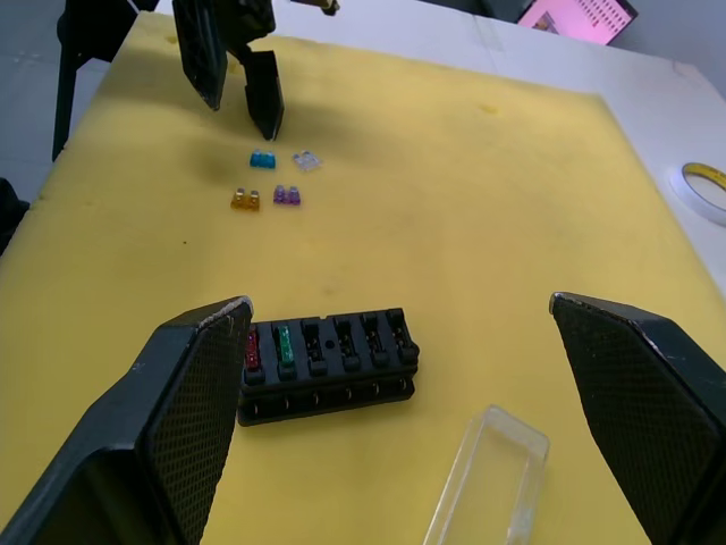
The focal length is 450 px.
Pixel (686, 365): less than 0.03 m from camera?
Nope
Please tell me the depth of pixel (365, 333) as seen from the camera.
About 0.230 m.
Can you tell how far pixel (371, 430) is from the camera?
It's roughly 0.232 m from the lens.
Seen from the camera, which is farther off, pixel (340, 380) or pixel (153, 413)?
Pixel (340, 380), by depth.
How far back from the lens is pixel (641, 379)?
That's 0.071 m.
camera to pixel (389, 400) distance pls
Somewhere near 0.230 m.
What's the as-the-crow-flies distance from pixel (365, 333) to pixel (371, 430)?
Close to 0.052 m.
